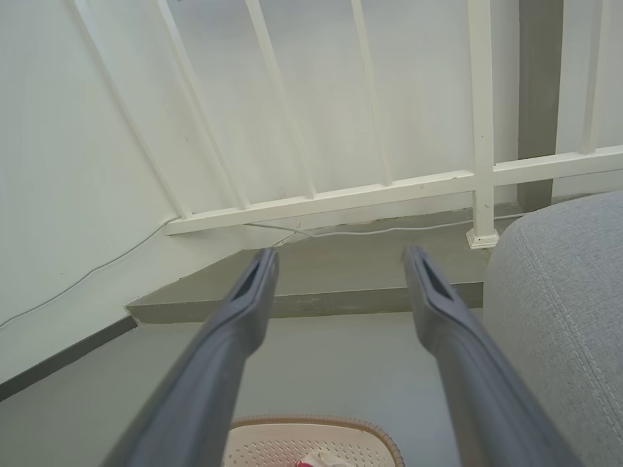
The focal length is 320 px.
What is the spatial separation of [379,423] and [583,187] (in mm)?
803

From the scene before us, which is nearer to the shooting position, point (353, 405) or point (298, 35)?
point (353, 405)

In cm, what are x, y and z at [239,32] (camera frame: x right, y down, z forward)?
(-19.4, -54.3, 85.2)

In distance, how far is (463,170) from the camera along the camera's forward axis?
69.0cm

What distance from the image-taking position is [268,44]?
0.638 m

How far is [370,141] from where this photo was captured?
0.918 m

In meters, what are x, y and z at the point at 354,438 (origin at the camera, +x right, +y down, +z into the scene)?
(0.057, 0.269, 0.408)

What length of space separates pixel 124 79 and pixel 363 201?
65.8 centimetres

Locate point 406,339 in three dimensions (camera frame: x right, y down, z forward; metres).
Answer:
(0.201, 0.224, 0.656)

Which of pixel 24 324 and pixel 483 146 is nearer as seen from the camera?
pixel 483 146

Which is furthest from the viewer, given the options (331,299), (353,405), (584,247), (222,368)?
(331,299)

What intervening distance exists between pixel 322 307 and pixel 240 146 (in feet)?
1.835

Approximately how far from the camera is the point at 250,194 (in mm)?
1051

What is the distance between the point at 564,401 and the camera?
216 millimetres

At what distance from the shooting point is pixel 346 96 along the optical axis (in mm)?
873

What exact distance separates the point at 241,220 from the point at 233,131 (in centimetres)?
29.6

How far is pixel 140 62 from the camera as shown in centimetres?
80.2

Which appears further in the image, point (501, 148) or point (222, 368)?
point (501, 148)

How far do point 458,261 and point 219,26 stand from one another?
87.0 cm

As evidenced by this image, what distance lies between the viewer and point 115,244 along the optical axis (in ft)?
2.953

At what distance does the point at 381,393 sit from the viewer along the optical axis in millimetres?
571

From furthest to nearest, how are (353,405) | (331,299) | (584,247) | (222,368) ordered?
(331,299)
(353,405)
(584,247)
(222,368)

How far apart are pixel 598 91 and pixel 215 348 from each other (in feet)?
2.548
